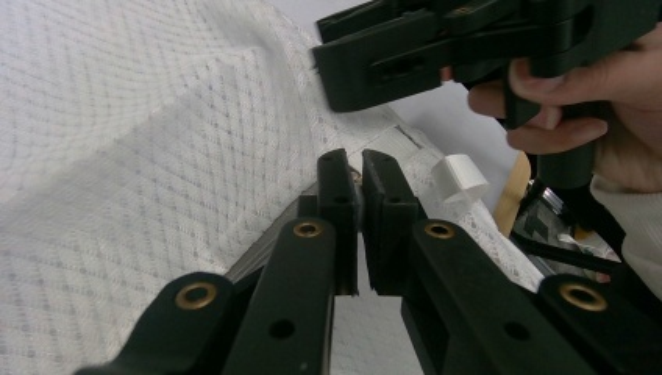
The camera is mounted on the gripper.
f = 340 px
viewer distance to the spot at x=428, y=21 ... 12 cm.
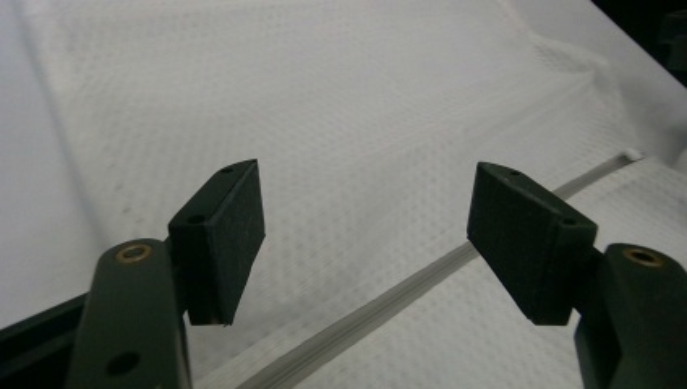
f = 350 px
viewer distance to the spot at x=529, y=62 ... 32 cm.
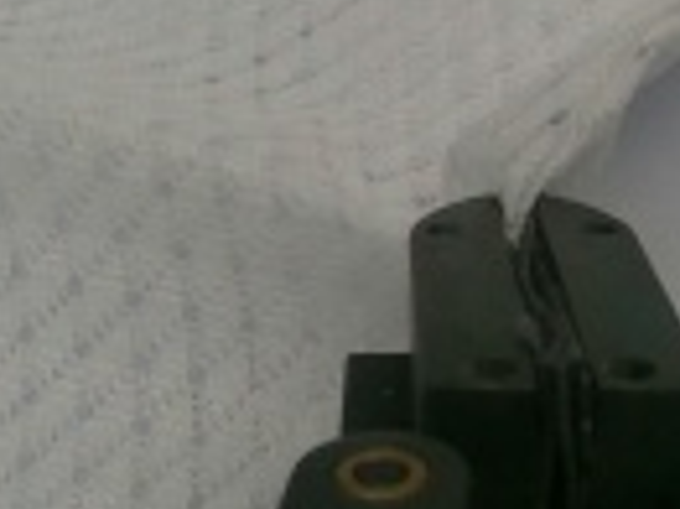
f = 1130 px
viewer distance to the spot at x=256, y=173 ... 14 cm.
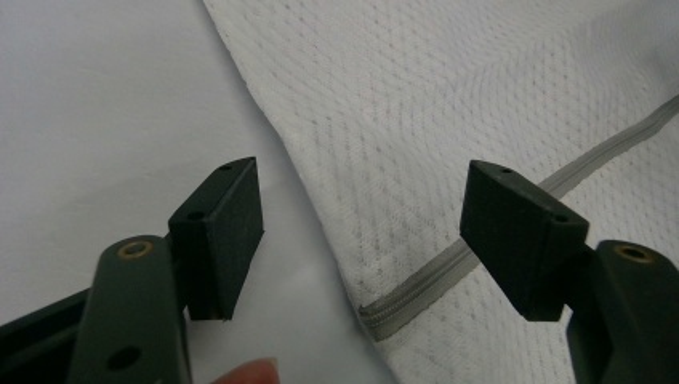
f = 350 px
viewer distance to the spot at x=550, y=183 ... 18 cm.
